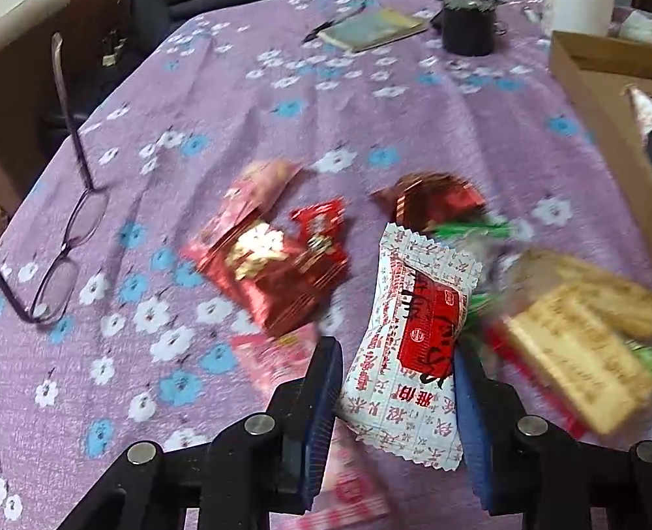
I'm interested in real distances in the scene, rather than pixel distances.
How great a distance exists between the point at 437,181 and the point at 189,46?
1.538 feet

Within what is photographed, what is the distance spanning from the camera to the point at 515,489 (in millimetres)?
61

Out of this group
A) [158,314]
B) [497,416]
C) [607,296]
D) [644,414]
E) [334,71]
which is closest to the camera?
[497,416]

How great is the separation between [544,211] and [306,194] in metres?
0.149

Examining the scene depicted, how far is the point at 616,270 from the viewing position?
0.179m

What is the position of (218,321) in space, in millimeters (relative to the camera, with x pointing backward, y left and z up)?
(-206, 58, -30)

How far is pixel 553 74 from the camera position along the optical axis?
0.969 ft

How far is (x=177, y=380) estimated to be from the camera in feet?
0.616

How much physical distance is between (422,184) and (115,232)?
215 mm

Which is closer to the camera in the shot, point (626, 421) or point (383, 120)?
point (626, 421)

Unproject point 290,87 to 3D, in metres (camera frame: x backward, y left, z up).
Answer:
(-0.350, 0.038, 0.165)

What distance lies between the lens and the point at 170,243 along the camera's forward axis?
24.7cm

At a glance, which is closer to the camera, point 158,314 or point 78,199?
point 158,314

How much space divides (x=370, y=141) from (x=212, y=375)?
0.189 metres

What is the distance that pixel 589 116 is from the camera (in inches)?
9.36

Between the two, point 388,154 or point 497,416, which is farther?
point 388,154

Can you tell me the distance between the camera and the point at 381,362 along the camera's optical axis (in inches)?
4.58

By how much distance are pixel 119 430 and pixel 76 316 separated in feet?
0.290

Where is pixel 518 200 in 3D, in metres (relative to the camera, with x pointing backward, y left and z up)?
(-0.221, -0.116, 0.039)

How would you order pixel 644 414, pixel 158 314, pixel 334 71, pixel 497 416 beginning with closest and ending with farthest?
pixel 497 416 < pixel 644 414 < pixel 158 314 < pixel 334 71

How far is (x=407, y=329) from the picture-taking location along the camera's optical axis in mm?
119

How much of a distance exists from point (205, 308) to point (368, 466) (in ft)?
0.388

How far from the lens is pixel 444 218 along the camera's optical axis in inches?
8.16
